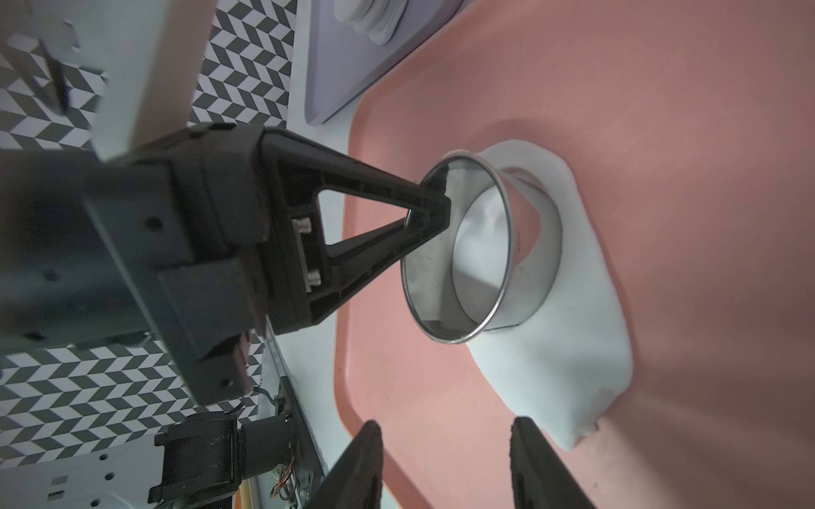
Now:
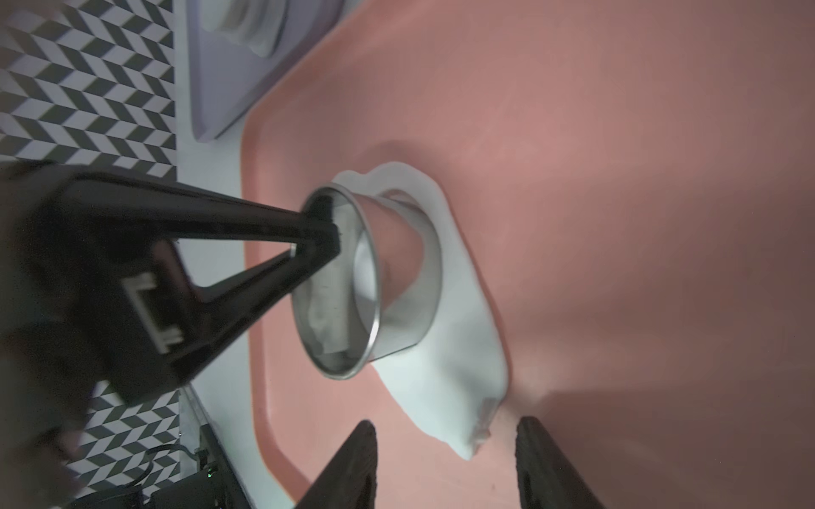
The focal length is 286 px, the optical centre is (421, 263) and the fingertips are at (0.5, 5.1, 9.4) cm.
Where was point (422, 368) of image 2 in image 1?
[523, 349]
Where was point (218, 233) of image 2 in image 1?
[360, 191]
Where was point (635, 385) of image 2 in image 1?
out of view
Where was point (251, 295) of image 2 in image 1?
[370, 256]
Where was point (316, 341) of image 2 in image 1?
[414, 308]
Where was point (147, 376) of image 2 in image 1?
[291, 310]
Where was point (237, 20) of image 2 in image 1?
[365, 10]
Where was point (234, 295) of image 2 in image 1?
[356, 253]
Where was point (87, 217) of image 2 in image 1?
[278, 162]
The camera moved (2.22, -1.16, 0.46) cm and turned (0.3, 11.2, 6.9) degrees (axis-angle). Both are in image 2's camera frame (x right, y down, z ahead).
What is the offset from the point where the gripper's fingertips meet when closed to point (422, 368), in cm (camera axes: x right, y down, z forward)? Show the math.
Match in image 1: (523, 349)
Lens distortion: small
With the camera's turn undone = (523, 349) rotated by (-0.3, -11.2, -6.9) degrees = (473, 337)
Parallax in x = 473 - 422 = 51 px
Pixels from centre = 473 - 421 = 52 px
Depth = (focal length * move right - pixels from centre * move ahead) / parallax = (286 * 2.22 - 52 * 0.46) / 51 = (634.92 - 23.92) / 51 = 611 / 51 = 12.0 cm
Right of the camera ≈ 0.0 cm
Down from the camera ≈ 4.1 cm
Offset = (right, down, depth) - fingertips = (0.0, 4.1, 12.0) - (0.5, 5.1, 9.4) = (-0.5, -1.0, 2.6) cm
Is that point where the fingertips would close? no
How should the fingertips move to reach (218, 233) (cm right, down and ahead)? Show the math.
Match in image 1: (360, 191)
Lens distortion: small
With the camera's turn undone = (360, 191) rotated by (-0.3, -11.2, -6.9) degrees = (289, 200)
Parallax in x = 289 - 218 = 71 px
Pixels from centre = 289 - 421 = -132 px
Depth = (focal length * move right - pixels from centre * move ahead) / parallax = (286 * 2.22 - (-132) * 0.46) / 71 = (634.92 - (-60.72)) / 71 = 695.64 / 71 = 9.8 cm
Right of the camera = (x - centre x) * depth / focal length = (218 - 421) * 9.8 / 286 = -7.0 cm
Down from the camera = (y - centre y) * depth / focal length = (233 - 263) * 9.8 / 286 = -1.0 cm
Offset = (right, down, depth) - fingertips = (-7.0, -1.0, 9.8) - (0.5, 5.1, 9.4) = (-7.5, -6.1, 0.4) cm
Is that point where the fingertips would close? no
